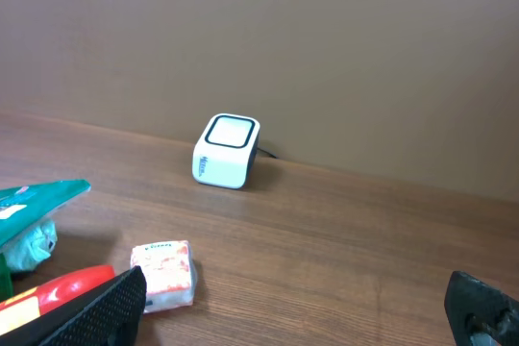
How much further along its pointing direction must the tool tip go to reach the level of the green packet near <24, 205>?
6.8 inches ahead.

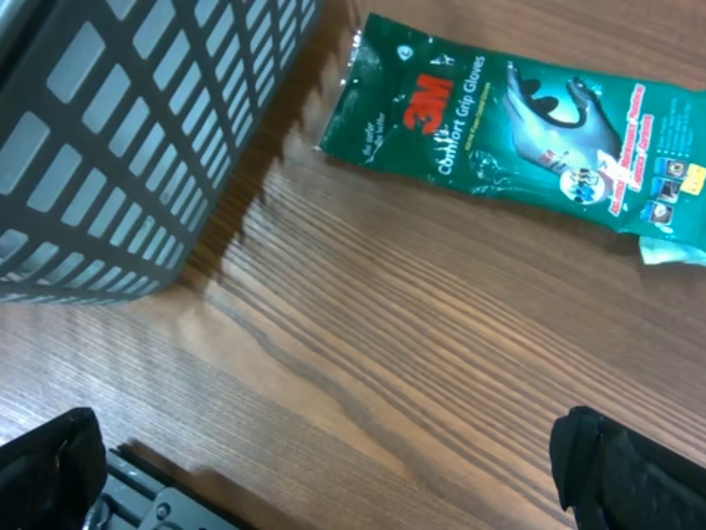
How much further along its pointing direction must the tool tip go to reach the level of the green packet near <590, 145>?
11.8 inches ahead.

